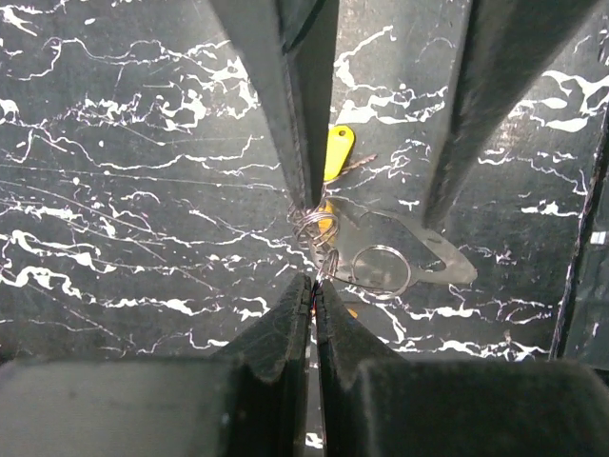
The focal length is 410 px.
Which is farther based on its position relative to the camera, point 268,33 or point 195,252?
point 195,252

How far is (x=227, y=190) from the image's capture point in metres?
0.369

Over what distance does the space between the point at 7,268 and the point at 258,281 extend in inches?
11.28

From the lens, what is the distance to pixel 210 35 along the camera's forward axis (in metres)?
0.335

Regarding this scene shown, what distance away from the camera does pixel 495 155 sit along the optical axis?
311mm

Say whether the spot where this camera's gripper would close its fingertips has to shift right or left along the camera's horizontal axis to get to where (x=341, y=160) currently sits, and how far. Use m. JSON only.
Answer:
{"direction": "right", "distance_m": 0.027}

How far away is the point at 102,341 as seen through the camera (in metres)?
0.449

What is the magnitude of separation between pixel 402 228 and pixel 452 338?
4.31 inches

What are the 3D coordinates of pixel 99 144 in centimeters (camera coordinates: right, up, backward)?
(-18.9, 7.8, -38.5)

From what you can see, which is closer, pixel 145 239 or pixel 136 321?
pixel 145 239

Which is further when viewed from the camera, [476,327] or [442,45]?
[476,327]

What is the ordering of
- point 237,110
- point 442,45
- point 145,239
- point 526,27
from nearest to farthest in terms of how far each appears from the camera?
point 526,27 < point 442,45 < point 237,110 < point 145,239

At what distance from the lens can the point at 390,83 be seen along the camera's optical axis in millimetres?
314

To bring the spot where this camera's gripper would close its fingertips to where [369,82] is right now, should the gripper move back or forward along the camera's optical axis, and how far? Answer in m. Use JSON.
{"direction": "forward", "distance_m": 0.168}

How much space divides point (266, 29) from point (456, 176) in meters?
0.053

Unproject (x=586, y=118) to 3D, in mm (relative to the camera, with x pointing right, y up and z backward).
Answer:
(205, 80, -290)

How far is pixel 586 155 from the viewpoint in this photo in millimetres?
296

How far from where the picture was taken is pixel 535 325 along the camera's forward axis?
0.338m

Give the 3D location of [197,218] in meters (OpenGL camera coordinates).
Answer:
(-0.098, 0.009, -0.383)

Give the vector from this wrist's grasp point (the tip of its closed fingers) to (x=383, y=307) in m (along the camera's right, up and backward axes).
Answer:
(0.068, -0.051, -0.216)

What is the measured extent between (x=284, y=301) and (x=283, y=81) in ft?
0.186

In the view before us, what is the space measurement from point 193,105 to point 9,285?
11.89 inches

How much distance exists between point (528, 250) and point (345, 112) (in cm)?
18.4

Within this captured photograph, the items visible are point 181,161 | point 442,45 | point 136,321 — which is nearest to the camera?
point 442,45

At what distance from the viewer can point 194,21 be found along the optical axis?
13.19 inches

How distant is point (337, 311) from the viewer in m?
0.104

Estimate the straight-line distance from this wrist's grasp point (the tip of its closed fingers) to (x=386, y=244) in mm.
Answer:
210
